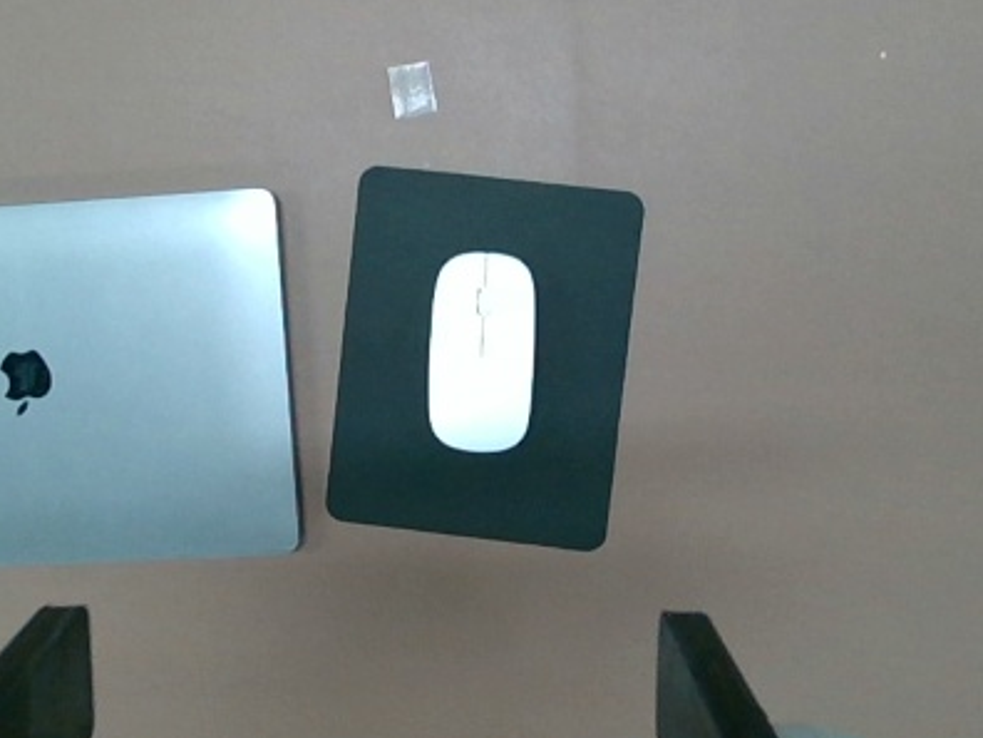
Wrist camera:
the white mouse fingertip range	37.8 centimeters.
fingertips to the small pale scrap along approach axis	40.2 centimeters.
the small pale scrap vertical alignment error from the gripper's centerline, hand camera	Up by 13.7 centimeters.
